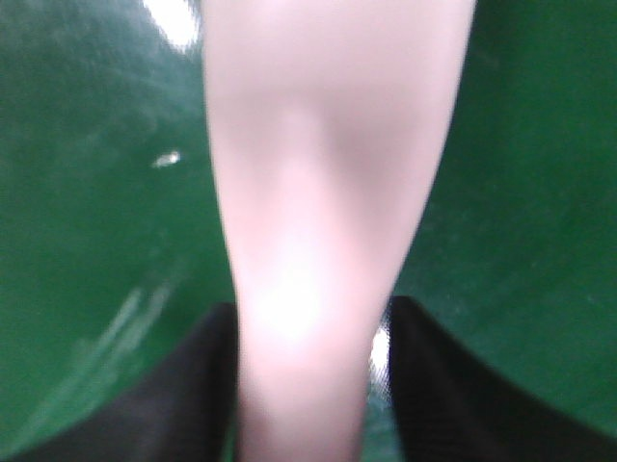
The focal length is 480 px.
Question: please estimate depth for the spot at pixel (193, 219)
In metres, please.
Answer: 0.146 metres from the camera.

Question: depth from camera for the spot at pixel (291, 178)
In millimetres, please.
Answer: Looks like 90 millimetres.

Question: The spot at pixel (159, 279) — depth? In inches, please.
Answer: About 6.0 inches from the camera.

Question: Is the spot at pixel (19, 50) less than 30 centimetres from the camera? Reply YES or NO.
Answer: YES.

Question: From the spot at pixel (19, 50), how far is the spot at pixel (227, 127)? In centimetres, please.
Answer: I get 7.4 centimetres.

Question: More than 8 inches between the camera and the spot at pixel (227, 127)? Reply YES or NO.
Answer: NO.

